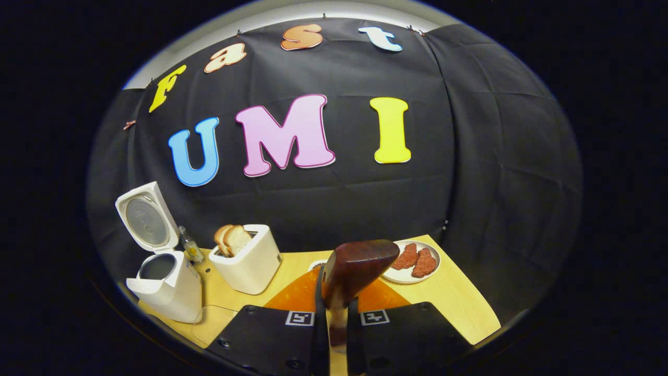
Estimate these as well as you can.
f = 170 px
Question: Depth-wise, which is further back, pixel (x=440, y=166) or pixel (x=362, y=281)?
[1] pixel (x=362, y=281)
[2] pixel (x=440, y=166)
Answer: 2

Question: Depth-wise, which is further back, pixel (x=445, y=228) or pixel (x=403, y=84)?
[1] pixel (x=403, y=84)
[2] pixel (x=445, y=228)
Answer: 2

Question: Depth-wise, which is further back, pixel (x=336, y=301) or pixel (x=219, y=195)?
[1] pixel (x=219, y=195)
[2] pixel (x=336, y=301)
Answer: 1

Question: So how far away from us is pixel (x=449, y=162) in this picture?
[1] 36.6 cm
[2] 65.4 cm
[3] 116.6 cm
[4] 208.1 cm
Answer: 2

